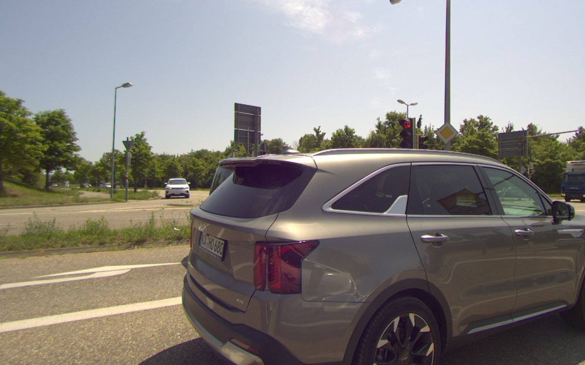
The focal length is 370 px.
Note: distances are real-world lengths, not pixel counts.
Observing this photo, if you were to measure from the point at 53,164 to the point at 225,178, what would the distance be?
38.4 meters

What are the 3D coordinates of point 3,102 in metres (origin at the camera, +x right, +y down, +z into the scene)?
(-19.78, -5.26, 25.53)

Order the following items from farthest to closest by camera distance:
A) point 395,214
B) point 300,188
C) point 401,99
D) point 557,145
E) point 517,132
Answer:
1. point 557,145
2. point 517,132
3. point 401,99
4. point 395,214
5. point 300,188

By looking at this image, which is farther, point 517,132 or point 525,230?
point 517,132

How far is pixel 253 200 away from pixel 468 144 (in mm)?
56093

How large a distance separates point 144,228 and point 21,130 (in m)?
26.4

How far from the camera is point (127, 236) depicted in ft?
25.3

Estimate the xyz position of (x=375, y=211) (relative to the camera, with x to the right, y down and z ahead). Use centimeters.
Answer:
(51, 17, 230)

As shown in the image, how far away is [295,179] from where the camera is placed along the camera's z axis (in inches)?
89.6

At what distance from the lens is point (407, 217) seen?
251 centimetres

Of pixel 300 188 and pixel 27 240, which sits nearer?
pixel 300 188

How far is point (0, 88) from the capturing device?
26251 mm

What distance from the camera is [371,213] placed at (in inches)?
94.1

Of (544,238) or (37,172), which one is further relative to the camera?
(37,172)

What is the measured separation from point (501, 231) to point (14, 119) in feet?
103

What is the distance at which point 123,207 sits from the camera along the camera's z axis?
15.5 meters

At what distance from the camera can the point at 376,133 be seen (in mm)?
59971

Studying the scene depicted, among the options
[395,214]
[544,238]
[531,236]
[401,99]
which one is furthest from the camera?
[401,99]

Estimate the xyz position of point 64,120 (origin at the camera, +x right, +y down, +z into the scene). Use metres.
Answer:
(-21.85, -5.76, 35.78)

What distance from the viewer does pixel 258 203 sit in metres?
2.18

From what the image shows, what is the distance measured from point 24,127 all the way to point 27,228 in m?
23.1

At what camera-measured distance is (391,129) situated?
59798mm

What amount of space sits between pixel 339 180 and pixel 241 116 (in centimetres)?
2546
